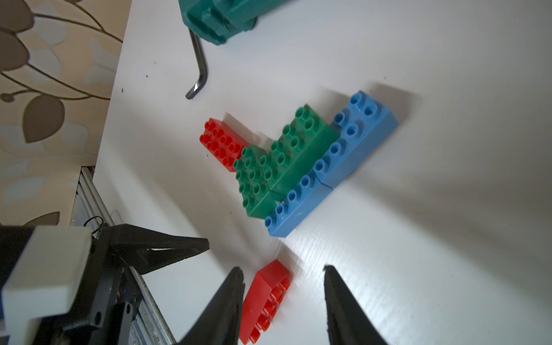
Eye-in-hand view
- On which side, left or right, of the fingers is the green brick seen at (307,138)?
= right
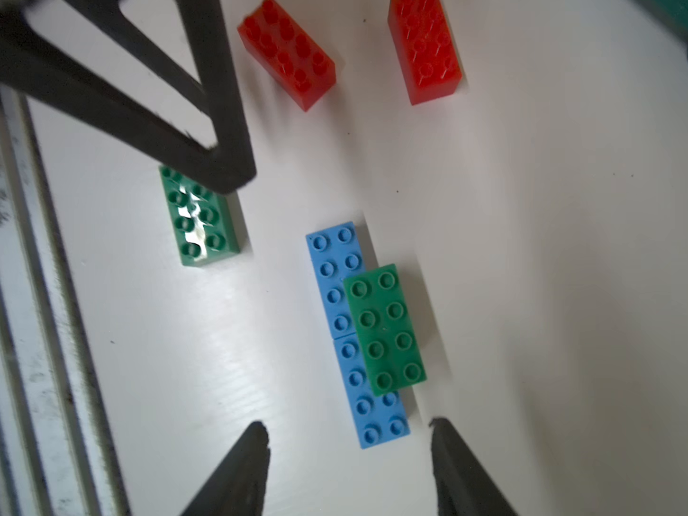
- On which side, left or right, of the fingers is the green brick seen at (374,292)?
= right
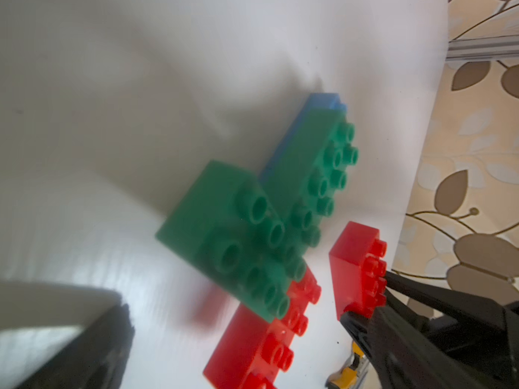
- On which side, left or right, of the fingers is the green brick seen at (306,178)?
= right
